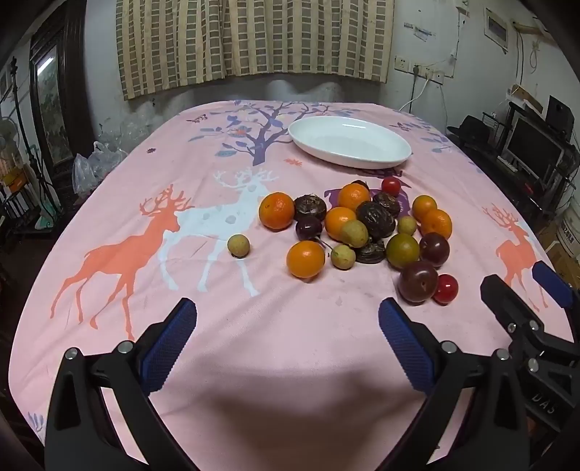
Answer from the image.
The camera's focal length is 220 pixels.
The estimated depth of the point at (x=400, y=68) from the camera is 0.832 m.
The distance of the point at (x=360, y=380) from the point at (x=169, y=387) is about 0.155 m.
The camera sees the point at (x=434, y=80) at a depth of 0.834 m.
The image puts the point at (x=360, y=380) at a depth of 0.143 m.
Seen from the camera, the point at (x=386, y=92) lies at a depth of 0.951 m.
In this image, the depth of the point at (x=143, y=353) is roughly 0.061 m.
